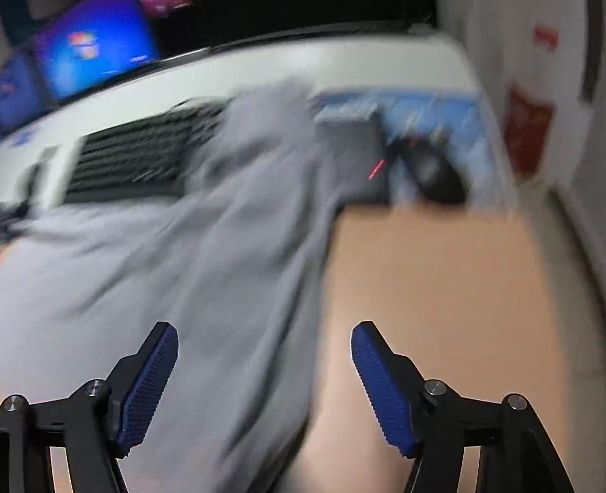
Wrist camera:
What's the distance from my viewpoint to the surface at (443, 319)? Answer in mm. I'd estimate 218 millimetres.
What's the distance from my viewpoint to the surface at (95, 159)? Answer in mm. I'd estimate 403 millimetres.
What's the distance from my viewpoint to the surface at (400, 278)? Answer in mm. I'd estimate 241 millimetres.
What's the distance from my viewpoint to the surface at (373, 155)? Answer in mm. I'd estimate 295 millimetres.
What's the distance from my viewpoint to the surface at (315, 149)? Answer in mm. I'd estimate 305 millimetres.
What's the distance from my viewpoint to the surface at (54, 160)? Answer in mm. I'd estimate 480 millimetres.
